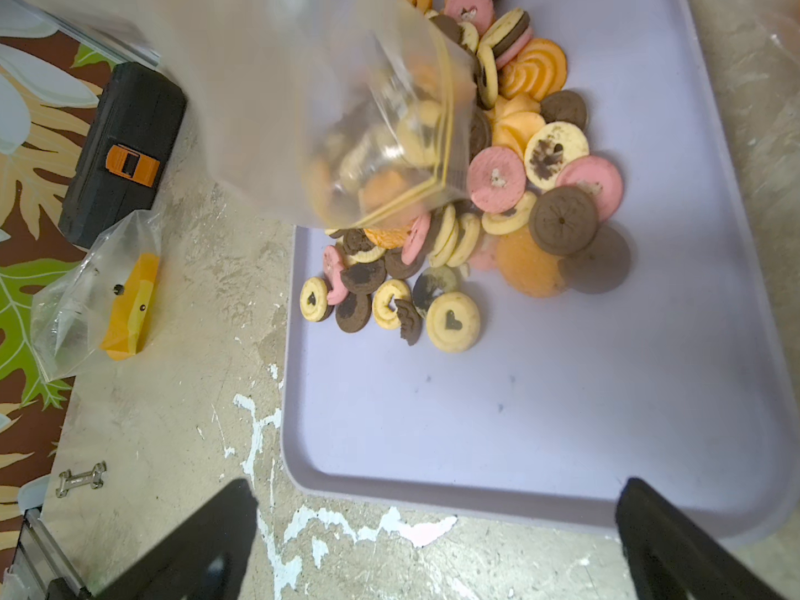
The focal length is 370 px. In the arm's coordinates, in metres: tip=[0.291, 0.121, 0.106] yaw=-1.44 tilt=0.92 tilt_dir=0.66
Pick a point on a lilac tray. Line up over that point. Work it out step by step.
Lilac tray: at (538, 406)
Going straight down, the gripper lands at: (549, 463)
Offset right in the picture ≈ -0.003 m
Offset up in the picture ≈ 0.024 m
Picture right, in the arm's axes = (cos(yaw), sin(yaw)) = (cos(-1.44), sin(-1.44)) = (0.130, -0.991)
Picture up, in the arm's axes = (-sin(yaw), cos(yaw)) = (0.991, 0.130)
Move = offset right * picture right + offset up * picture up = -0.003 * (0.130, -0.991) + 0.024 * (0.991, 0.130) = (0.023, 0.006) m
New position = tip + move = (0.291, 0.121) + (0.023, 0.006) = (0.314, 0.127) m
Length of the move = sqrt(0.023^2 + 0.006^2) = 0.024 m
Lined up already (within 0.02 m)? 0.024 >= 0.02, so no
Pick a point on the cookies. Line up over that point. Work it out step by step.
Cookies: at (497, 180)
Going straight down, the gripper lands at: (549, 463)
Offset right in the picture ≈ -0.009 m
Offset up in the picture ≈ 0.126 m
Picture right, in the arm's axes = (cos(yaw), sin(yaw)) = (cos(-1.44), sin(-1.44)) = (0.130, -0.991)
Picture up, in the arm's axes = (-sin(yaw), cos(yaw)) = (0.991, 0.130)
Move = offset right * picture right + offset up * picture up = -0.009 * (0.130, -0.991) + 0.126 * (0.991, 0.130) = (0.124, 0.025) m
New position = tip + move = (0.291, 0.121) + (0.124, 0.025) = (0.415, 0.146) m
Length of the move = sqrt(0.124^2 + 0.025^2) = 0.126 m
Lined up already (within 0.02 m)? 0.126 >= 0.02, so no
